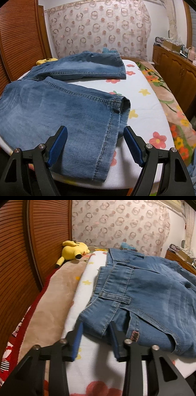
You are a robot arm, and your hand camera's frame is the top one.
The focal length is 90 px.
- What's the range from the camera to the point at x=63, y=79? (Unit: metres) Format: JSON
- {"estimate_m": 0.27}
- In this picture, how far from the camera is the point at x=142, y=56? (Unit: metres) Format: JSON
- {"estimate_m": 1.77}
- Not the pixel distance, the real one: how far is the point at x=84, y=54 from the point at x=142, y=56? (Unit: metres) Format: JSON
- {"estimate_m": 1.89}
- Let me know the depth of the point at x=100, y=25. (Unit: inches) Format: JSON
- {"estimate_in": 60}
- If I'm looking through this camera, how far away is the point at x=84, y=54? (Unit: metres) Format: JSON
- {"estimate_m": 0.39}
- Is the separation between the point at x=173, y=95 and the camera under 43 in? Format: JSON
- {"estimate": true}
